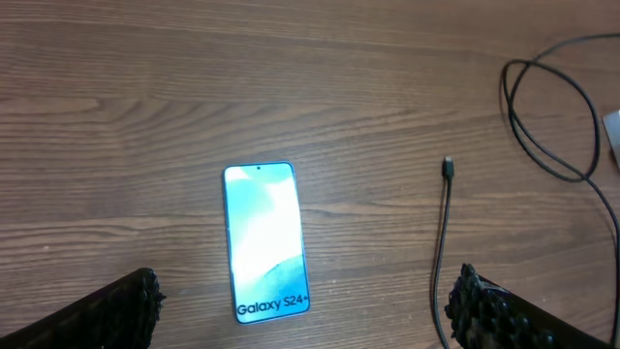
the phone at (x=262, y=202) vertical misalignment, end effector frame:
down by 99 mm
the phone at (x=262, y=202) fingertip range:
242 mm
